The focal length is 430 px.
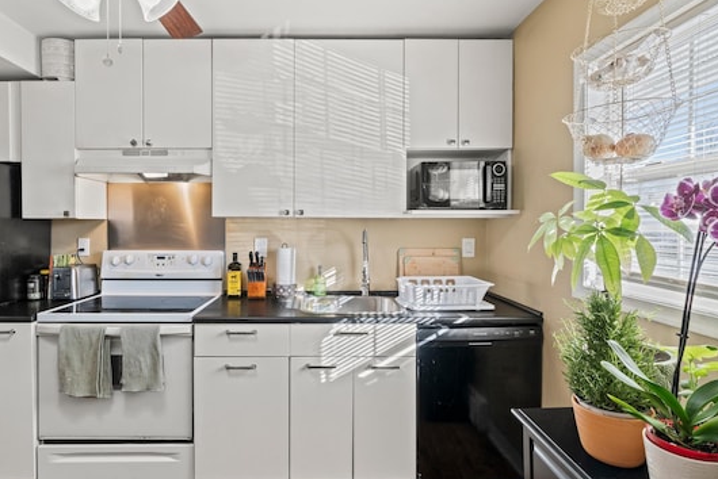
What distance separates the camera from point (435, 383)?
2.14m

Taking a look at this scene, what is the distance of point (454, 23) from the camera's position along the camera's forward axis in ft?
7.99

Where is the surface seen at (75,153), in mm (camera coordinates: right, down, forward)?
(-1626, -492, 2355)

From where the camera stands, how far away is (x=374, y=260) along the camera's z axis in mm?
2821

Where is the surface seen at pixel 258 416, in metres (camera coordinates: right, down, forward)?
(-0.50, 0.87, 2.09)

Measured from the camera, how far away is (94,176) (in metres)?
2.47

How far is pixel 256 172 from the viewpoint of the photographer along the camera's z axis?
2.42 meters

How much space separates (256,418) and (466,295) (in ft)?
4.12

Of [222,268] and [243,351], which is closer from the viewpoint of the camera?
[243,351]

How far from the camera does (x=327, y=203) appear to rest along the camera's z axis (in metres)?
2.47

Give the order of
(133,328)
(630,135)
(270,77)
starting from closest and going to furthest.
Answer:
(630,135) < (133,328) < (270,77)

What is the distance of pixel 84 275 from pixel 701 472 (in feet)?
9.41

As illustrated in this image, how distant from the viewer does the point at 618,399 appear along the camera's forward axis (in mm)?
890

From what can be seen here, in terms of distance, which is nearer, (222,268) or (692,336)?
(692,336)

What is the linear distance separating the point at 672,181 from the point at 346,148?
1.52 m

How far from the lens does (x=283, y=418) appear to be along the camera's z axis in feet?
6.88

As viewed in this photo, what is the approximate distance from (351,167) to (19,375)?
2.01 meters

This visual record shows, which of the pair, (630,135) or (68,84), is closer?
(630,135)

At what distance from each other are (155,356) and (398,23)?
218 cm

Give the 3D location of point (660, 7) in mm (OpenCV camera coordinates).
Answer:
(992, -768, 1473)

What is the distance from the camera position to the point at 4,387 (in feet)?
6.56

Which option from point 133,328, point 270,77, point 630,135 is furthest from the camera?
point 270,77

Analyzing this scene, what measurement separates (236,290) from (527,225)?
1736 millimetres
